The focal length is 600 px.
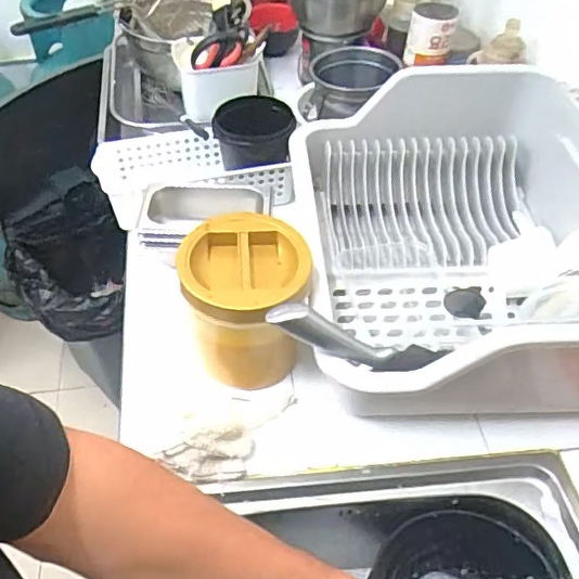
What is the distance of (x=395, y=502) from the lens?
0.640 metres

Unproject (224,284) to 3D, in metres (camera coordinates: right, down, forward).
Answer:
(-0.069, -0.005, 0.632)

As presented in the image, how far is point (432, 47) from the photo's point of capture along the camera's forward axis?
939mm

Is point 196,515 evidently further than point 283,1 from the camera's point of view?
No

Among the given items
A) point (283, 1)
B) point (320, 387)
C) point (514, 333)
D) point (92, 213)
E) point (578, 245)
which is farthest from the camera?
point (92, 213)

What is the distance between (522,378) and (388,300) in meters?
0.200

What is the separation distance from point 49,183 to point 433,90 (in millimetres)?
944

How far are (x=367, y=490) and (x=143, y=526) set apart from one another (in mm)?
303

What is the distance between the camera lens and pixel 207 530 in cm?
41.4

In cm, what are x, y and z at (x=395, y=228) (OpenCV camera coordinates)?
(15.2, -8.8, 90.7)

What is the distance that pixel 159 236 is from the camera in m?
0.774

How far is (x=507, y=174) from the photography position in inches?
34.08

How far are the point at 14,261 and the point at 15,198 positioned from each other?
0.153 meters

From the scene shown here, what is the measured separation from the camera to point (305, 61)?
112.3 centimetres

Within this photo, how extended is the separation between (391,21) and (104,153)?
528 mm

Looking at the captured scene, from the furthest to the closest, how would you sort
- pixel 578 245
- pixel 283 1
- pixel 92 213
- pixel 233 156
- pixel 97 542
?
pixel 92 213, pixel 283 1, pixel 233 156, pixel 578 245, pixel 97 542

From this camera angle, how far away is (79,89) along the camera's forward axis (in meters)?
1.237

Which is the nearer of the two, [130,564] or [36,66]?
[130,564]

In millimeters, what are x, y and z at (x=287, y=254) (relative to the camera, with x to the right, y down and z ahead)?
(-3, -37, 656)

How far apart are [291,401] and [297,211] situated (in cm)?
34.4

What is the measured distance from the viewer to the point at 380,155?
87.6 centimetres

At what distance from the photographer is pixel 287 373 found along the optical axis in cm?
71.4

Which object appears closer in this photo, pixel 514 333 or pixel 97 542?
pixel 97 542
